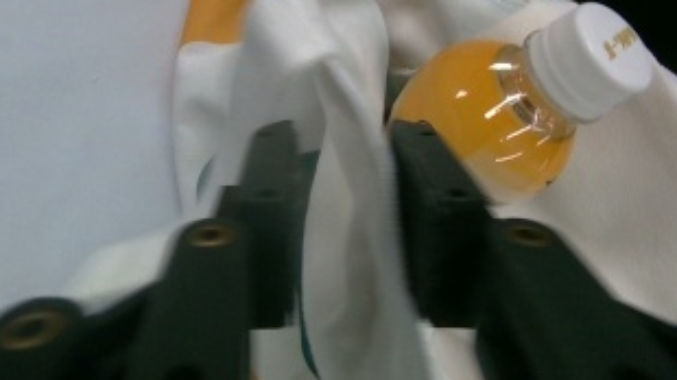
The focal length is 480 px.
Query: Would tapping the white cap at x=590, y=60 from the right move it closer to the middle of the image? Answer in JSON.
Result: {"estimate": "yes"}
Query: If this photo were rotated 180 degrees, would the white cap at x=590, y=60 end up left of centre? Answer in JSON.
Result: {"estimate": "yes"}
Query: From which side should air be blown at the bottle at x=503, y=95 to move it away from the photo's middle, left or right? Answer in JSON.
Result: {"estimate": "left"}
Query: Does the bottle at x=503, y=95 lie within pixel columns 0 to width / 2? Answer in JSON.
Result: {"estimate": "no"}
